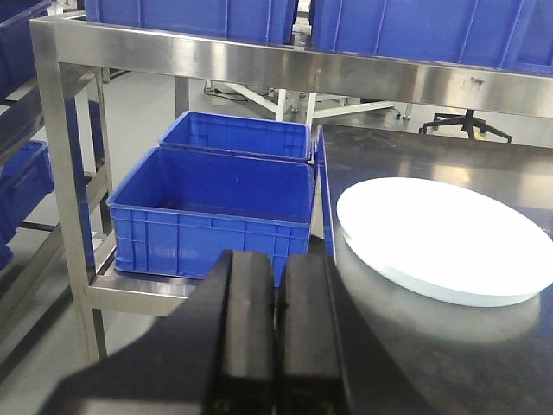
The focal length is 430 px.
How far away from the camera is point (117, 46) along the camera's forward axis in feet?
2.06

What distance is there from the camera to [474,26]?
0.61m

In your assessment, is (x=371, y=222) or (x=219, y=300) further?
(x=371, y=222)

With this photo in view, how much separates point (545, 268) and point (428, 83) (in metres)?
0.36

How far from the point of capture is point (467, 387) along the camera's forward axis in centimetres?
24.5

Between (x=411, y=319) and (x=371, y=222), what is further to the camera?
(x=371, y=222)

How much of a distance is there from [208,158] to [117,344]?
0.63m

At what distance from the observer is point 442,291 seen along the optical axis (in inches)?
11.89

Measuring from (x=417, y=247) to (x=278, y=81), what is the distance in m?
0.36

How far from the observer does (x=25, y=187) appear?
1.38 meters

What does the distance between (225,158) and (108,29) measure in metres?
0.60

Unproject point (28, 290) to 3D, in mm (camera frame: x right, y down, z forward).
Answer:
(-678, 297, 1241)

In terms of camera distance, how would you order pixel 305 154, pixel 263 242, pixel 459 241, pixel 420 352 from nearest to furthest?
pixel 420 352, pixel 459 241, pixel 263 242, pixel 305 154

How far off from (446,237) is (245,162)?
33.15 inches

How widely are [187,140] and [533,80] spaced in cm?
101.6

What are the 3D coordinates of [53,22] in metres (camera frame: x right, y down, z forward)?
(-0.302, -0.236, 0.617)

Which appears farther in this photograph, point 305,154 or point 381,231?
point 305,154

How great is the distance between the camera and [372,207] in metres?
0.41

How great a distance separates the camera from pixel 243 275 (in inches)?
4.09

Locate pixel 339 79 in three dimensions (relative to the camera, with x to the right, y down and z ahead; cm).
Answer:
(10.8, -15.9, 62.9)

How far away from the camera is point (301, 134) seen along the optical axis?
1.46m

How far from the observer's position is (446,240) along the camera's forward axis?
374mm

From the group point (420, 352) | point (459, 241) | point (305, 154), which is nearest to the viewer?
point (420, 352)
